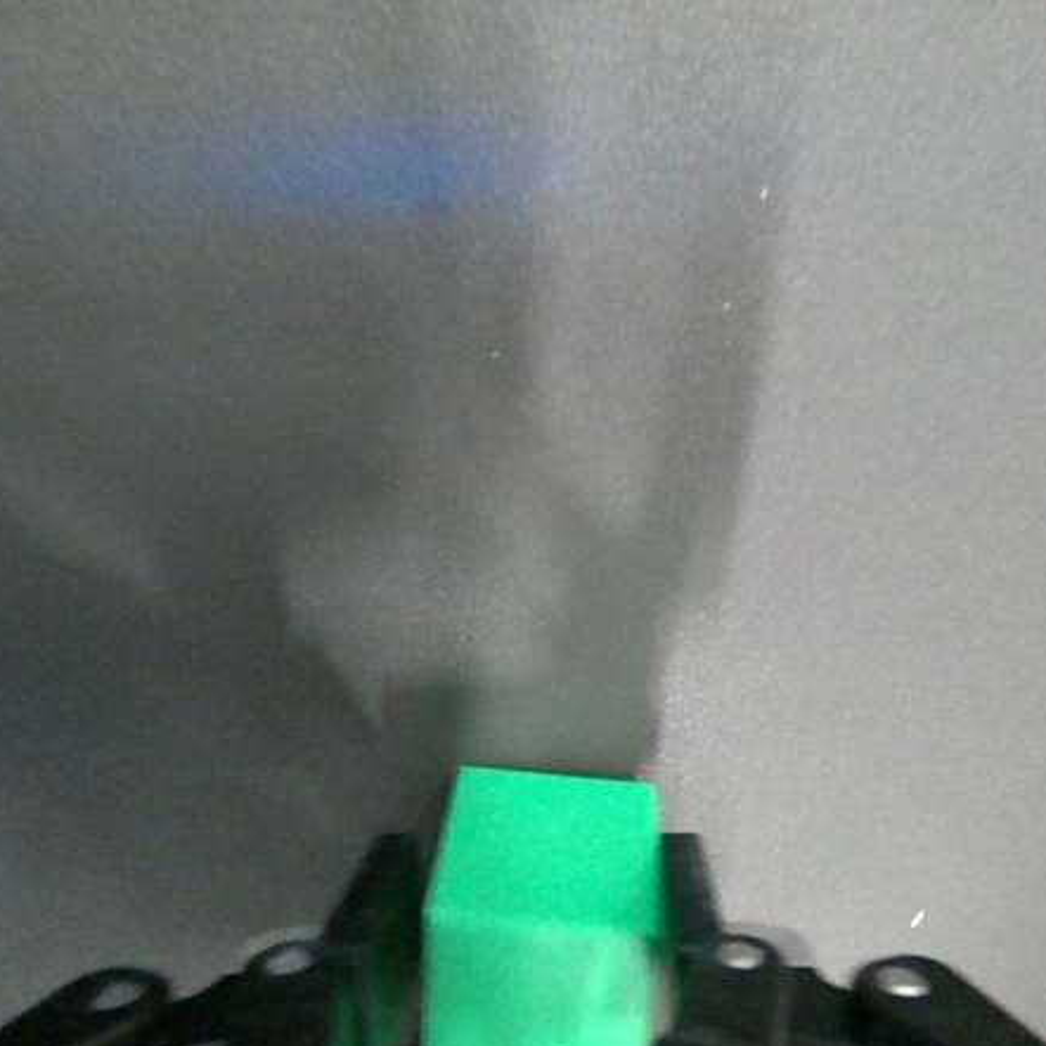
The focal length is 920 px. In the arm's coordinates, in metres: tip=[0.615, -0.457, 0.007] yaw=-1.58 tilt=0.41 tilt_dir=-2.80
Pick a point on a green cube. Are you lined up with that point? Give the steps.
Green cube: pixel (545, 900)
Going straight down, the gripper lands at: (539, 924)
Gap right in the image ≈ 0.000 m
Gap up in the image ≈ 0.028 m
Image right, in the arm's axes = (cos(yaw), sin(yaw)) = (cos(-1.58), sin(-1.58)) = (-0.009, -1.000)
Image up, in the arm's axes = (-sin(yaw), cos(yaw)) = (1.000, -0.009)
Move = gap right * image right + gap up * image up = 0.000 * (-0.009, -1.000) + 0.028 * (1.000, -0.009) = (0.028, 0.000) m
New position = tip + move = (0.615, -0.457) + (0.028, 0.000) = (0.643, -0.457) m
Length of the move = sqrt(0.028^2 + 0.000^2) = 0.028 m
Lined up (within 0.02 m)? 0.028 >= 0.02, so no
